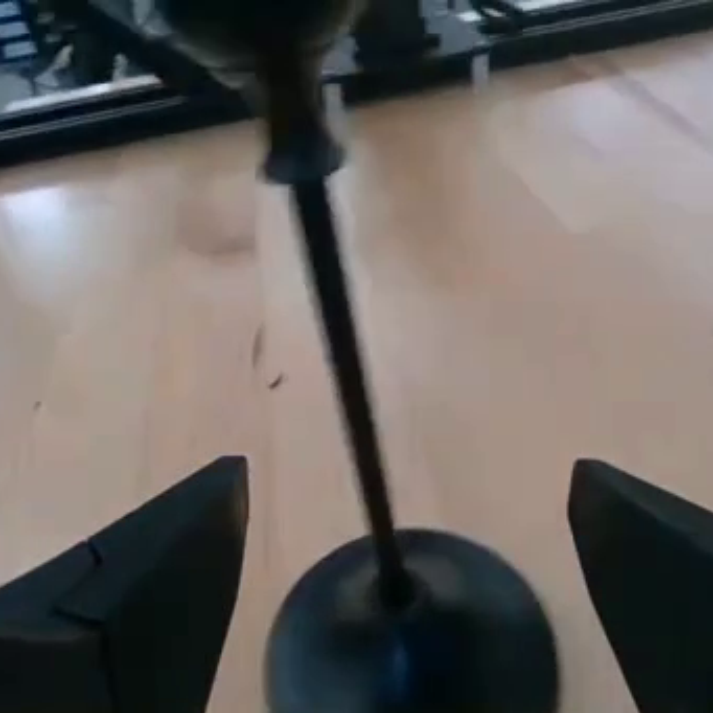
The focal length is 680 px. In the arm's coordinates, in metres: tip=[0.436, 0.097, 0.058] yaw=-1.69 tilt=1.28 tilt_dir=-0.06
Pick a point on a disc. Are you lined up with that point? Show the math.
Disc: pixel (427, 678)
Where the gripper would land if it went straight down: (418, 488)
Offset right in the image ≈ -0.005 m
Offset up in the image ≈ -0.001 m
Image right, in the arm's axes = (cos(yaw), sin(yaw)) = (cos(-1.69), sin(-1.69)) = (-0.119, -0.993)
Image up, in the arm's axes = (-sin(yaw), cos(yaw)) = (0.993, -0.119)
Move = offset right × image right + offset up × image up = -0.005 × (-0.119, -0.993) + (-0.001) × (0.993, -0.119) = (0.000, 0.005) m
Target = tip + move = (0.436, 0.097) + (0.000, 0.005) = (0.436, 0.102) m
Length of the move = √(0.000² + 0.005²) = 0.005 m
Lined up (within 0.02 m)? 0.005 < 0.02, so yes
